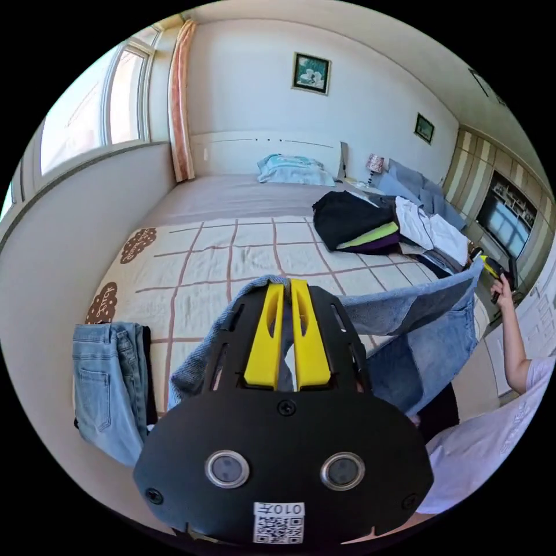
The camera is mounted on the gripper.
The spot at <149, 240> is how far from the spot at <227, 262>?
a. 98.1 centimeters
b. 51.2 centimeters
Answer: b
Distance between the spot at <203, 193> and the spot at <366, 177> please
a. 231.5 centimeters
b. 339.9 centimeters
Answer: a
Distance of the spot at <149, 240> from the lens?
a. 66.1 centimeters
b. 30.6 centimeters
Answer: a
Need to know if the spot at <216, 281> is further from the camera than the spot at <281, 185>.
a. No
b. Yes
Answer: a
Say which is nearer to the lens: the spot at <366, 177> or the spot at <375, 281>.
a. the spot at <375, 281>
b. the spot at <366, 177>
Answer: a
